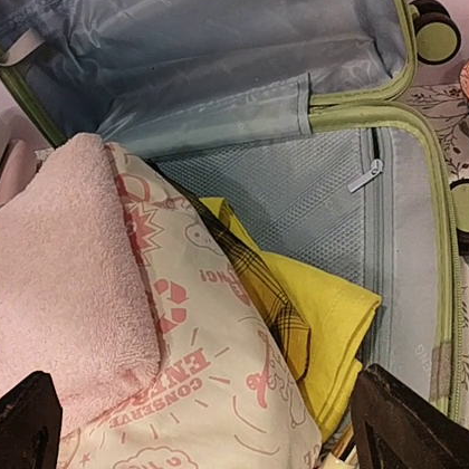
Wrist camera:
Relative to the gripper, how far over to the left or right is the wheel near (438, 34)?
=> right: 22.5 centimeters
Which direction along the image's vertical axis must the gripper shift to point at the wheel near (438, 34)?
=> up
How far in front of the end effector tip, along its axis, is the wheel near (438, 34)?
=> 26.7 centimeters
